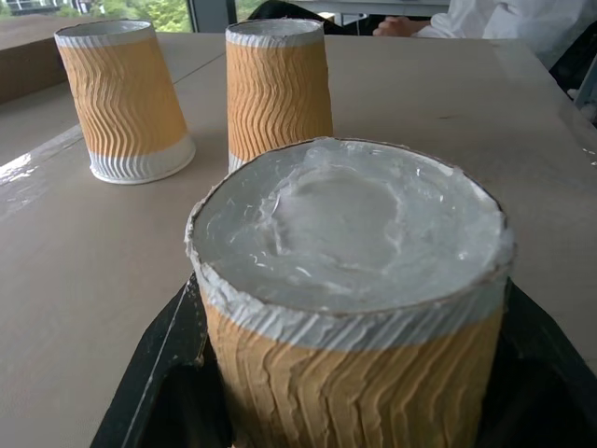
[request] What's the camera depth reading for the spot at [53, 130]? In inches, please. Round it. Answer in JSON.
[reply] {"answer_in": 13}
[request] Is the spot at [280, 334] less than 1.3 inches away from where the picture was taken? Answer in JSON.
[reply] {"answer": false}
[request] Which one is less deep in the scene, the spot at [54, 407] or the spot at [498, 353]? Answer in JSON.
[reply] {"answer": "spot at [498, 353]"}
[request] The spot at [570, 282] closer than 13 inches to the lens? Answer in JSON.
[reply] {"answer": true}
